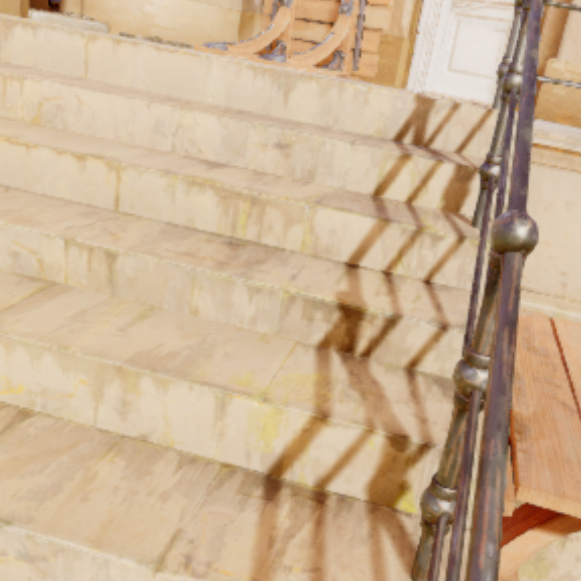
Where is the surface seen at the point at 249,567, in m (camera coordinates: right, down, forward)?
(-0.10, 0.71, 1.68)

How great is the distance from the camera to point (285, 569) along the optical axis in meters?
1.68

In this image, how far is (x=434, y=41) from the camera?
725cm

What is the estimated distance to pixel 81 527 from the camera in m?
1.74

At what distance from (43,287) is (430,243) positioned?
152 centimetres

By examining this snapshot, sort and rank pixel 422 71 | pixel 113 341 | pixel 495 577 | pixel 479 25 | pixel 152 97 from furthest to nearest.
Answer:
pixel 422 71 > pixel 479 25 > pixel 152 97 > pixel 113 341 > pixel 495 577

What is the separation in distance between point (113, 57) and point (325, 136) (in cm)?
143

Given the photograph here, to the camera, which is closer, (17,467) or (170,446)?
(17,467)

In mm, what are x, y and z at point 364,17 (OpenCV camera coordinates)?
(912, -3266, 7621)

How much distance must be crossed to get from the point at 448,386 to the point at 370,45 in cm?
634

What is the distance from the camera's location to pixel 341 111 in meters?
3.49

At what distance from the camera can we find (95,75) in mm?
3811

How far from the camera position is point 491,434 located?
1.02m

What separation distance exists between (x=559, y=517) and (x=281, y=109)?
246cm

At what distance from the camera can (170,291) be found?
8.13 ft

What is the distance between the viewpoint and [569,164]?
346 cm

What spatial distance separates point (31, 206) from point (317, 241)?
4.00ft

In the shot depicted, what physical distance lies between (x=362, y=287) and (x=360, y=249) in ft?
0.93

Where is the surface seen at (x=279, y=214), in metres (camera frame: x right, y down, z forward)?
(-0.03, -0.33, 2.77)

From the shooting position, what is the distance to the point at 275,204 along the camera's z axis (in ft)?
9.05

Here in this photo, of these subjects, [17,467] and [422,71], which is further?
[422,71]

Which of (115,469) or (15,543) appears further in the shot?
(115,469)

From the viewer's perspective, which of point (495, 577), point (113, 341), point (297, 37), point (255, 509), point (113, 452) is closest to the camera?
point (495, 577)
